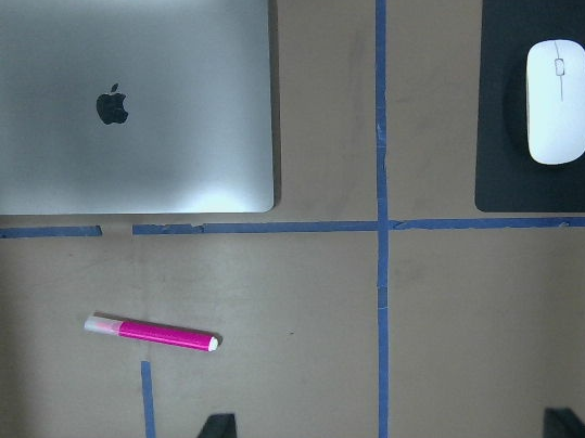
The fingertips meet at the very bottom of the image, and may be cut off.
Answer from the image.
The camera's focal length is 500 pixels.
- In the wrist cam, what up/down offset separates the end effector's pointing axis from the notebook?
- 157 millimeters up
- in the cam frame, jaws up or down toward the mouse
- Up
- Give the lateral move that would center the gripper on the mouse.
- 171 millimeters to the right
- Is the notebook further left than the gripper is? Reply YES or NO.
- YES
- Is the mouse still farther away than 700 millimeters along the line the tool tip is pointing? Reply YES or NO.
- NO
